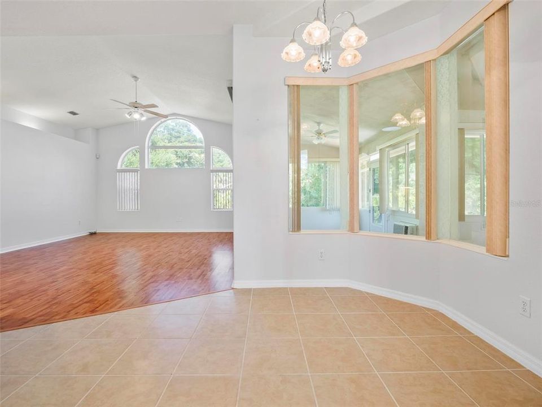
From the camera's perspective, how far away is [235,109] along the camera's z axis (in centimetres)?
311

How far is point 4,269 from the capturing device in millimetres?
4199

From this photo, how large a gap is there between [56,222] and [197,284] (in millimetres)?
6139

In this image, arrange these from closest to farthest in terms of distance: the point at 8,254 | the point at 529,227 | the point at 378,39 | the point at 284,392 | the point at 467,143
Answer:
the point at 284,392 → the point at 529,227 → the point at 467,143 → the point at 378,39 → the point at 8,254

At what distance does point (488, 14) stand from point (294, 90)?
184 centimetres

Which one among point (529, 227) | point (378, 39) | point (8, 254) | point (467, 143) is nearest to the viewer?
point (529, 227)

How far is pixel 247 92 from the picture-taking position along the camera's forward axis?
309 centimetres

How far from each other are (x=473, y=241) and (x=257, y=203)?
2225mm

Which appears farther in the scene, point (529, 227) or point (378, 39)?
point (378, 39)

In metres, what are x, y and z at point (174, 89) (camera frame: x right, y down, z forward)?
(-2.41, -2.84, 6.20)

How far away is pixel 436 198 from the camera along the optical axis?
2.62 m

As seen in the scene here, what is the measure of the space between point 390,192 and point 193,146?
713 centimetres

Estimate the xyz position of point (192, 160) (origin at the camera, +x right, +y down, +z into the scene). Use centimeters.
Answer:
(-272, -149, 859)

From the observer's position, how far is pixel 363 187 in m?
3.15

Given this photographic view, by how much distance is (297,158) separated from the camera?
3164 millimetres

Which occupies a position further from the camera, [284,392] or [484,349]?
[484,349]

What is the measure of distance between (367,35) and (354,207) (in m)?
2.00

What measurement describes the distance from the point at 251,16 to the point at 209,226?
6679mm

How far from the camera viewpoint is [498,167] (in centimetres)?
193

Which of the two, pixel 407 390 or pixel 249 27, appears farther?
pixel 249 27

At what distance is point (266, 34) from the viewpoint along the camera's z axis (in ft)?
9.95

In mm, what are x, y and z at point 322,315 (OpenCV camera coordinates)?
(502, 1083, 2416)

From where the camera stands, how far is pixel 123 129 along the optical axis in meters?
8.54
